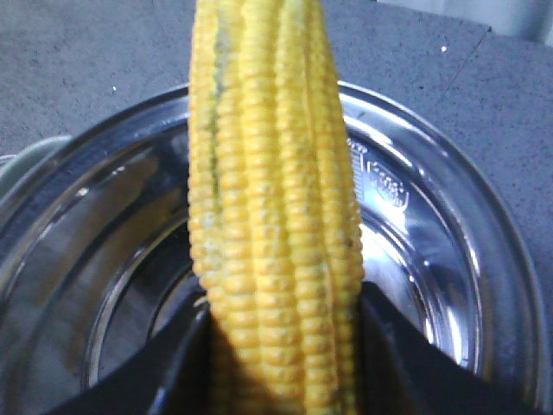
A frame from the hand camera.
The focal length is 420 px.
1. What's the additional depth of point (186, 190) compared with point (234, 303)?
164 mm
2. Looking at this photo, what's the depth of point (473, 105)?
363 mm
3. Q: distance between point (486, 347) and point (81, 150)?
206 mm
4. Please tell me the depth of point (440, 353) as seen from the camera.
77 mm
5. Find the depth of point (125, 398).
68 mm
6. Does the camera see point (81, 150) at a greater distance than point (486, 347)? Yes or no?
yes
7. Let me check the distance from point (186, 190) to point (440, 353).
199 mm
